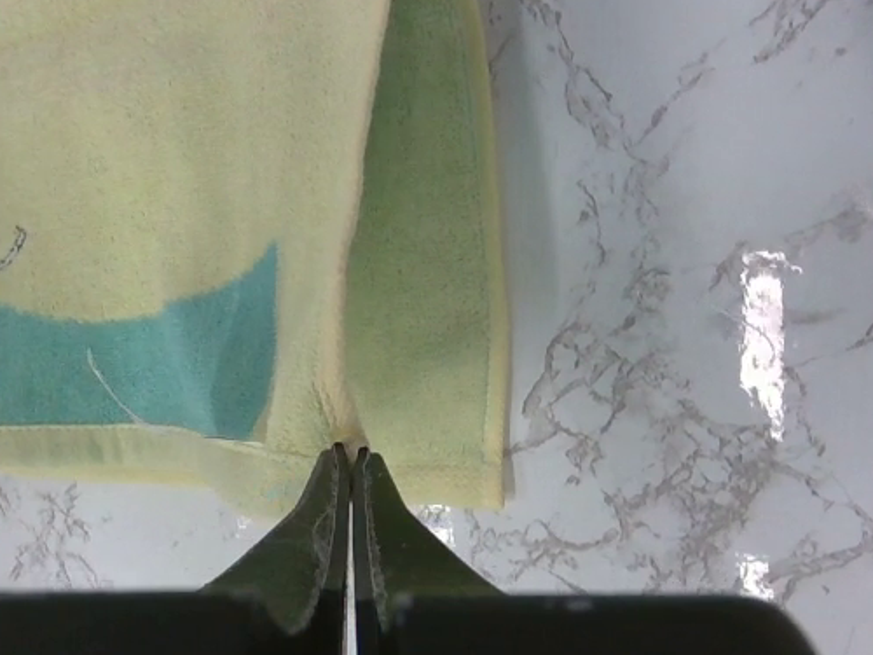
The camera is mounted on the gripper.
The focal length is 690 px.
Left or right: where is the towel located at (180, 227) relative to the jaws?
Left for the towel located at (180, 227).

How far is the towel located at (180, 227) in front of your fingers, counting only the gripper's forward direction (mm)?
It's 111 millimeters.

